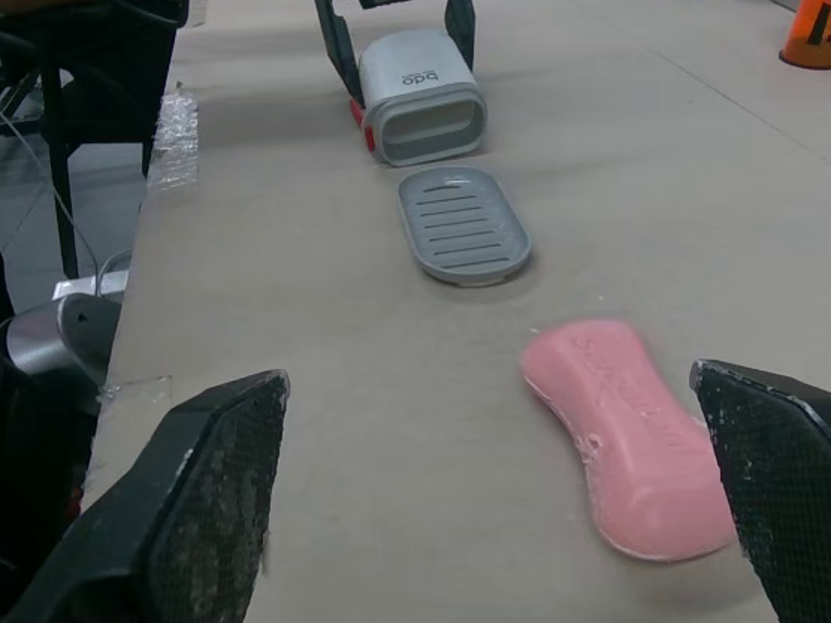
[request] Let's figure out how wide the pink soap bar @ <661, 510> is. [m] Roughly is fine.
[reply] 0.04
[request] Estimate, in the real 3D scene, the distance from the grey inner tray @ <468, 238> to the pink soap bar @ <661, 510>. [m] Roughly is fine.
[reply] 0.16
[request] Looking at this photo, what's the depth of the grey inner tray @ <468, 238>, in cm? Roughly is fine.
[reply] 28
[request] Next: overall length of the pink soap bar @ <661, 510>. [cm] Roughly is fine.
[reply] 9
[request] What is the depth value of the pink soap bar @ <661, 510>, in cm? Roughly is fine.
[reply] 16
